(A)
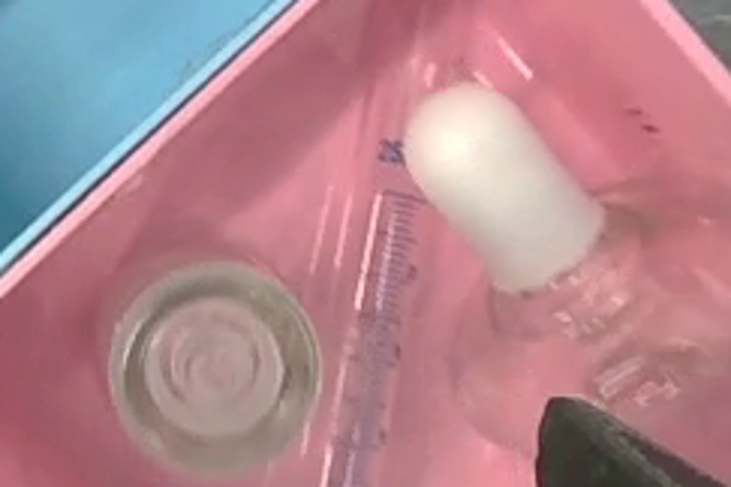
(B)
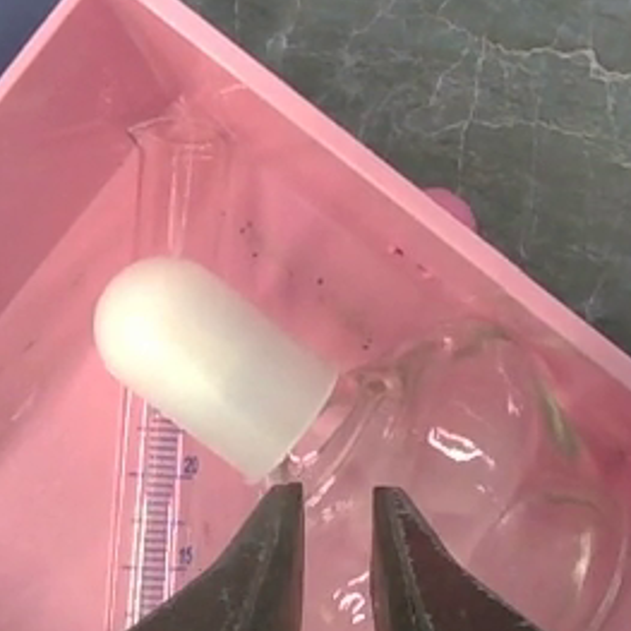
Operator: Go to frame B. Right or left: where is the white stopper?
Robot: left
